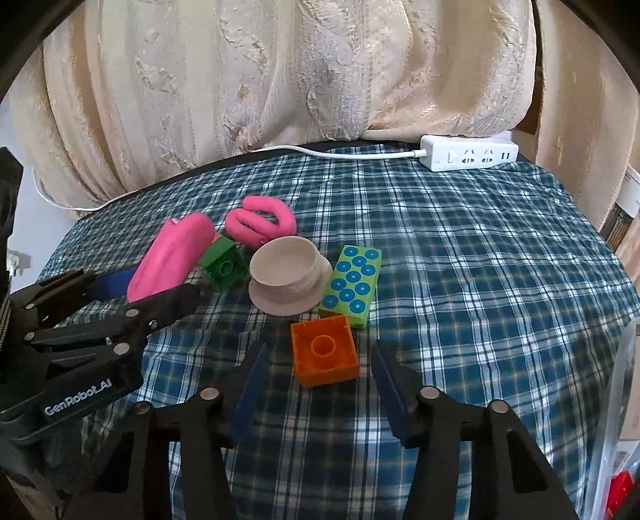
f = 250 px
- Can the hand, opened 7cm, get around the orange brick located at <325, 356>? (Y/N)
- Y
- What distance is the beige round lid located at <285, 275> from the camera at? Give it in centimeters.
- 16.3cm
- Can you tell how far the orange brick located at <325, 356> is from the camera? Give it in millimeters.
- 120mm
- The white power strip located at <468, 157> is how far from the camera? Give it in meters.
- 0.265m
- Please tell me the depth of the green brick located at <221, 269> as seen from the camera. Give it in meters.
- 0.180m
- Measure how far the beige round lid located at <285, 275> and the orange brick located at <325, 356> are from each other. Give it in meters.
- 0.065m
